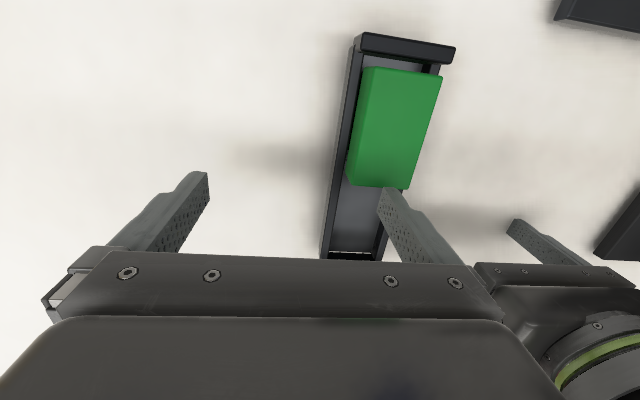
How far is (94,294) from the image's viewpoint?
58mm

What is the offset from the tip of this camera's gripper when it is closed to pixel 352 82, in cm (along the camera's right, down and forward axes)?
(3.6, -7.5, 0.5)

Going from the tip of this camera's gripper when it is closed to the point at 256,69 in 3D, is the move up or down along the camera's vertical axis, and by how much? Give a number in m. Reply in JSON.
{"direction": "up", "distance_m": 0.092}

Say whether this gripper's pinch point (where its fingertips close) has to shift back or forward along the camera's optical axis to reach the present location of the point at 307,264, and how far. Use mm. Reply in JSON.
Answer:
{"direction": "back", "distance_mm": 88}

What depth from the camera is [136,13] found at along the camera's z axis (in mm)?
164

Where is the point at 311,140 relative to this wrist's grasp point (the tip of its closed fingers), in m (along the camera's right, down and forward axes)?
(0.007, -0.046, 0.049)

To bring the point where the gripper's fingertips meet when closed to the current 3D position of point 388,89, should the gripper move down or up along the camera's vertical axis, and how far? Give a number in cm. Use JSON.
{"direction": "up", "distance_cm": 6.2}

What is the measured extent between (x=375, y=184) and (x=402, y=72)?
72 mm

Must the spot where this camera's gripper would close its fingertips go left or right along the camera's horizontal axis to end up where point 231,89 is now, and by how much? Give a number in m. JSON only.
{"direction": "left", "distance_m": 0.053}

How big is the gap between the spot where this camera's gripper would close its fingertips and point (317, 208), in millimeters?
82

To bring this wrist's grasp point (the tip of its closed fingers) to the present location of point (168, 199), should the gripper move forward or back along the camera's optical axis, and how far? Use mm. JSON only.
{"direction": "back", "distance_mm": 45}

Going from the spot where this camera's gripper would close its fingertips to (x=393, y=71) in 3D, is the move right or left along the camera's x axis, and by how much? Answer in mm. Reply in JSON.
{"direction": "right", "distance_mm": 57}

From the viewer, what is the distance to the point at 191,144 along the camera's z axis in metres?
0.20

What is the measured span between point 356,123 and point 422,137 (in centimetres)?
4.5

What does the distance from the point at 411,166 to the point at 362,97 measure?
0.189 feet

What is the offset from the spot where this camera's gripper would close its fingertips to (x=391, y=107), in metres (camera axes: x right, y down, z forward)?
(0.059, -0.053, -0.009)

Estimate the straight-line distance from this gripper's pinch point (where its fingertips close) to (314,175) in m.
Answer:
0.07

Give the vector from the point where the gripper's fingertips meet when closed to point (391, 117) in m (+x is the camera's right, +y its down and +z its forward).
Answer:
(0.060, -0.047, -0.006)

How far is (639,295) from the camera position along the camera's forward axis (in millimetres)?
163

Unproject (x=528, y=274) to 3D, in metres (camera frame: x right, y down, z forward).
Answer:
(0.142, 0.051, 0.169)
